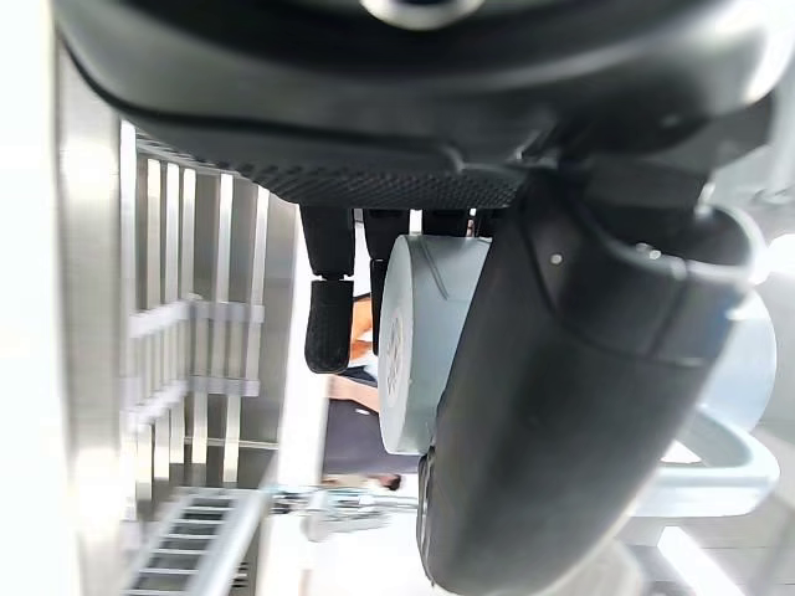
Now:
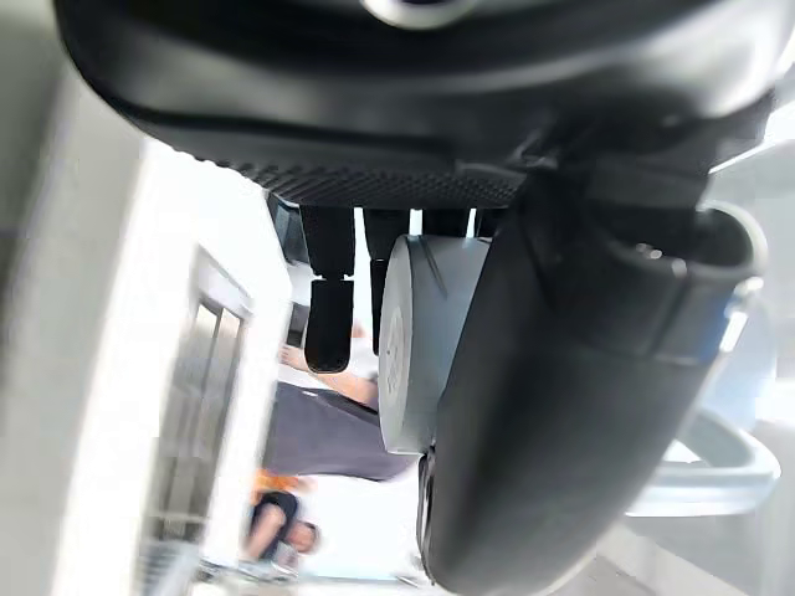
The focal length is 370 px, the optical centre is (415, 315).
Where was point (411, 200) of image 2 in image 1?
on the gripper
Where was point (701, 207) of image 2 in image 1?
on the gripper
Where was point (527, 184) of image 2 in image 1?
on the gripper
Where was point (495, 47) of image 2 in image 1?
on the gripper
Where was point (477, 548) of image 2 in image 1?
on the gripper
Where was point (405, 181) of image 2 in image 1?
on the gripper
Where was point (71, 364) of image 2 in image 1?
out of view
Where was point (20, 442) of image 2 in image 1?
out of view
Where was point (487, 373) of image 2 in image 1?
on the gripper
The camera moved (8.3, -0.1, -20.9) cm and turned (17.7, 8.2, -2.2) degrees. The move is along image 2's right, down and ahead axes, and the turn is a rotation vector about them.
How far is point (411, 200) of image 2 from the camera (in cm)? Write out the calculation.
In image 1: it moves with the camera, so can't triangulate
Depth by eye ≈ 8.2 cm
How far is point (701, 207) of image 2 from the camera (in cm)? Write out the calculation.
In image 1: it moves with the camera, so can't triangulate
Depth by eye ≈ 4.8 cm
